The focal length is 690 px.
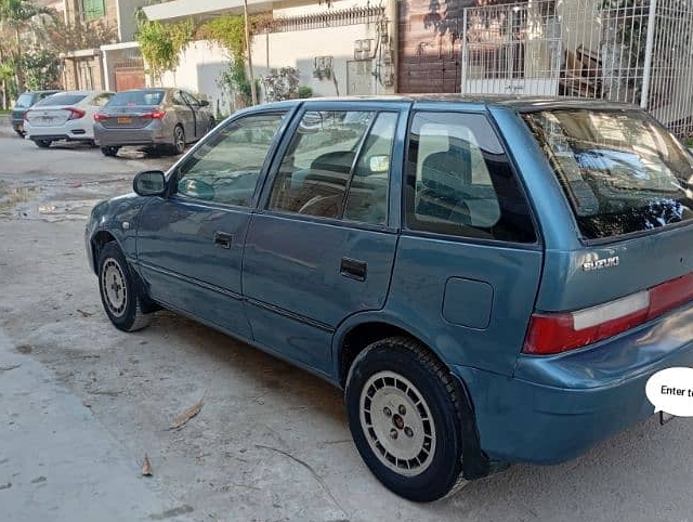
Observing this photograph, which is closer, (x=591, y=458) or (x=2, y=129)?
(x=591, y=458)

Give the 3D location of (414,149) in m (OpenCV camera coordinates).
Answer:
(0.29, -0.48, 2.96)

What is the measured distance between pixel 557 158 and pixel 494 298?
0.64 meters

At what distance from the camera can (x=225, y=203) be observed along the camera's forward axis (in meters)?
3.88

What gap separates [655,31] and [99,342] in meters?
7.68

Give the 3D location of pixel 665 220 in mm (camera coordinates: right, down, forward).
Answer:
(1326, -169, 2893)

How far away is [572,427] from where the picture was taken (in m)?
2.49

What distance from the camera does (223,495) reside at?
120 inches

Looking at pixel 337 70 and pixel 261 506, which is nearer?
pixel 261 506

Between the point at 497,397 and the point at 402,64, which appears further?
the point at 402,64

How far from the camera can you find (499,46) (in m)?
10.9

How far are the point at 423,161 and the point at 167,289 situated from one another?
6.94ft

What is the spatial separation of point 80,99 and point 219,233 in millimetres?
15784

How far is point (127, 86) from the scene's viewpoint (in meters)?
27.7

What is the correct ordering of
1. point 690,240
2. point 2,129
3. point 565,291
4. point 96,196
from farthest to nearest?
point 2,129 > point 96,196 > point 690,240 > point 565,291

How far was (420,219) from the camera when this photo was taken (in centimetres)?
285

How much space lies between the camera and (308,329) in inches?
131

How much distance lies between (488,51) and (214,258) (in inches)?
343

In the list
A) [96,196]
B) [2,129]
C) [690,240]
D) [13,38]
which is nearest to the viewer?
[690,240]

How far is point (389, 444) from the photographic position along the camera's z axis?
3.05 m

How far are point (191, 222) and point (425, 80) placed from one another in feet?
36.3

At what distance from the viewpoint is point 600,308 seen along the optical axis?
2.56 meters

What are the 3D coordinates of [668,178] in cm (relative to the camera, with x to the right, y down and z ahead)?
(147, -38, 318)
